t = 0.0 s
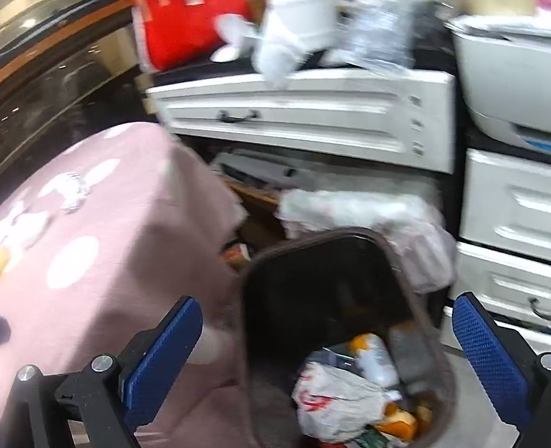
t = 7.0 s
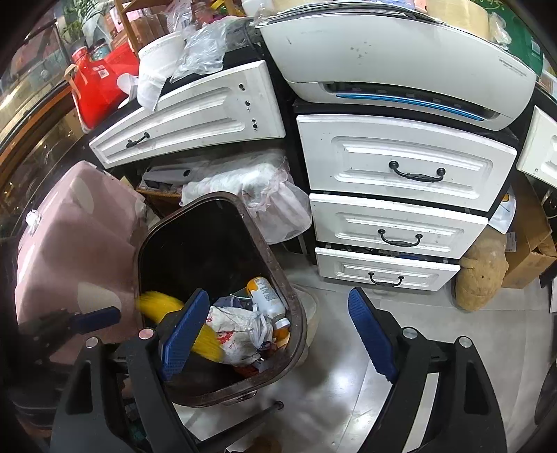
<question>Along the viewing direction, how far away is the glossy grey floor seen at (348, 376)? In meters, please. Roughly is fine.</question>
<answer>0.55</answer>
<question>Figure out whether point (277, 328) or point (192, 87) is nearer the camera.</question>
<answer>point (192, 87)</answer>
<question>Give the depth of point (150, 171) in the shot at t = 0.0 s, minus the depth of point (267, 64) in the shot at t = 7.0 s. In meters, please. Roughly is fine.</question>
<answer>0.10</answer>
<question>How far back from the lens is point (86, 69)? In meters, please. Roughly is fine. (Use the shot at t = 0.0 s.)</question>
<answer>1.40</answer>
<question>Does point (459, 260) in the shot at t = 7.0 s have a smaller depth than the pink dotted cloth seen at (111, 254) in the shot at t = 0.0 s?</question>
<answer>No</answer>
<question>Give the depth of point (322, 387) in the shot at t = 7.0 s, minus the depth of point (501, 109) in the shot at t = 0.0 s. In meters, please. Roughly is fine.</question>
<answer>0.28</answer>
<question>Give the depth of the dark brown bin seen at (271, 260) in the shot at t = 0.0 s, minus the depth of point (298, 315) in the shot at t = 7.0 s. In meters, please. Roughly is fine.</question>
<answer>0.23</answer>
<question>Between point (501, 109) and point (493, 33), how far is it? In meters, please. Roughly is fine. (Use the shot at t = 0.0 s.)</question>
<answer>0.09</answer>
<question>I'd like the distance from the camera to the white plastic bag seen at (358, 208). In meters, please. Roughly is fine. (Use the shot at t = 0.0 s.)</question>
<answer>0.53</answer>
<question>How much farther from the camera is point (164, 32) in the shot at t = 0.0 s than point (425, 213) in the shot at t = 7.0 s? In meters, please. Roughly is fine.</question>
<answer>0.27</answer>
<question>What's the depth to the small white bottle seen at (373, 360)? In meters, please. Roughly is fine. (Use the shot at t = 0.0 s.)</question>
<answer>0.50</answer>
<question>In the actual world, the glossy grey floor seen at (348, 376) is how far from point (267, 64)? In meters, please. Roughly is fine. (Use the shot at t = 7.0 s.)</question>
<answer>0.81</answer>
